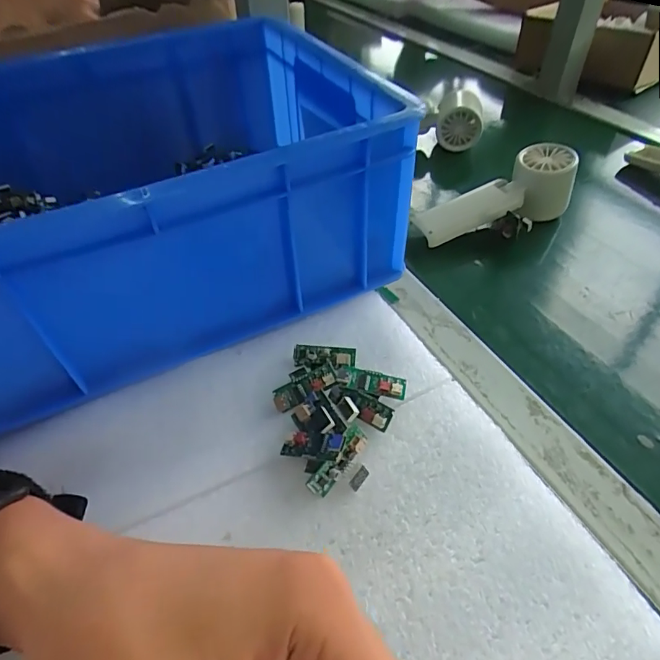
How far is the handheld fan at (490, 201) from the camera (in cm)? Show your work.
Edge pixels: (428, 246), (578, 158)
Actual size ≈ 16.5 cm
Apparent size = √((578 − 428)² + (246 − 158)²) = 174 px
Focal length ≈ 470 px
Depth = focal length × actual size / apparent size = 470 × 16.5 / 174 = 44.6 cm
